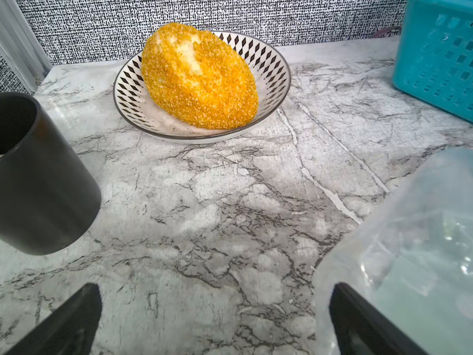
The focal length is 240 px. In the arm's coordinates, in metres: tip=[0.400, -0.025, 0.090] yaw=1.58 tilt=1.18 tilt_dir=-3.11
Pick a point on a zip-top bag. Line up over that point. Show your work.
Zip-top bag: pixel (451, 255)
Going straight down, the gripper lands at: (216, 326)
Offset right in the picture ≈ 0.174 m
Offset up in the picture ≈ 0.040 m
Picture right, in the arm's axes = (cos(yaw), sin(yaw)) = (cos(1.58), sin(1.58)) = (-0.009, 1.000)
Picture up, in the arm's axes = (-sin(yaw), cos(yaw)) = (-1.000, -0.009)
Move = offset right × picture right + offset up × picture up = 0.174 × (-0.009, 1.000) + 0.040 × (-1.000, -0.009) = (-0.042, 0.174) m
New position = tip + move = (0.400, -0.025) + (-0.042, 0.174) = (0.358, 0.149) m
Distance to move = √((-0.042)² + 0.174²) = 0.179 m
Lined up before the move (within 0.02 m)? 0.179 ≥ 0.02, so no
